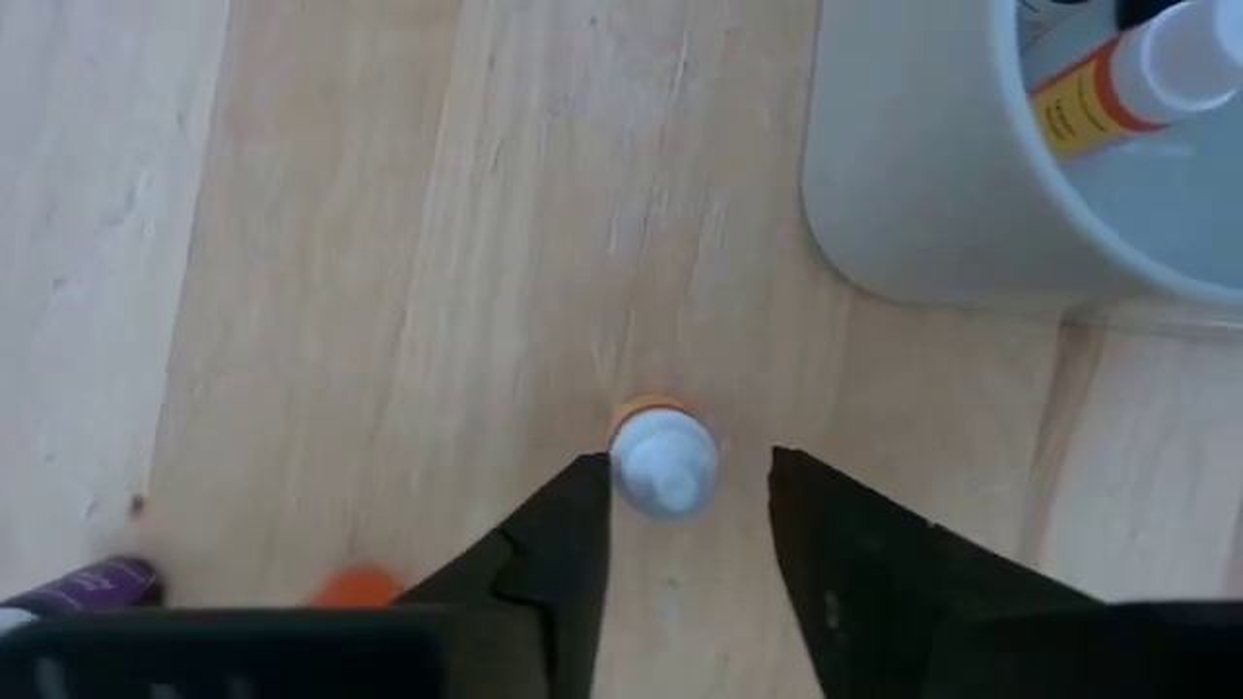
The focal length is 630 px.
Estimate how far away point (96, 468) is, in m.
0.131
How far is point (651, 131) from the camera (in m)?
0.133
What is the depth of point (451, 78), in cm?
13.2
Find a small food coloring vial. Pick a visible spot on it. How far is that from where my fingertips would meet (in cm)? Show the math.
Where the fingertips would meet: pixel (685, 465), depth ≈ 11.0 cm
Small food coloring vial: pixel (663, 466), depth ≈ 9.3 cm
Ahead = object depth - fingertip depth = 9.3 - 11.0 = -1.7 cm
Right of the fingertips ≈ -0.5 cm
Down from the fingertips ≈ -0.3 cm
Straight-line distance = √(ahead² + right² + down²) = √((-1.7)² + (-0.5)² + (-0.3)²) = 1.8 cm
